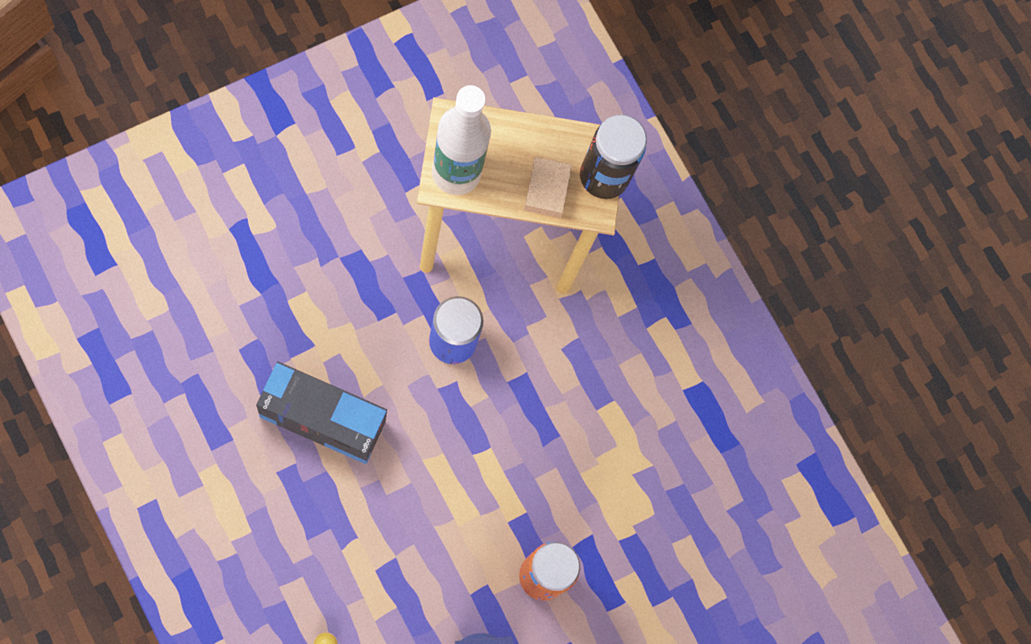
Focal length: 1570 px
1. From where this photo was taken, how far away is the can seen at (455,329)? Tell me briefly.
The can seen at (455,329) sits about 2.05 metres away.
2. Distance of the bottle seen at (461,143) from the lens? Tell me briefly.
The bottle seen at (461,143) sits about 1.74 metres away.
3. How far is the box seen at (321,412) from where the picture was taken? Tell me briefly.
Depth: 2.03 metres.
4. Need depth of the spot at (537,604) from the camera. Tell me briefly.
About 2.09 metres from the camera.
5. Depth estimate for the spot at (320,284), please. Tell me briefly.
Depth: 2.17 metres.
6. Kindly provide the distance between the box seen at (321,412) and the bottle seen at (461,143). Tell me briefly.
About 0.47 metres.
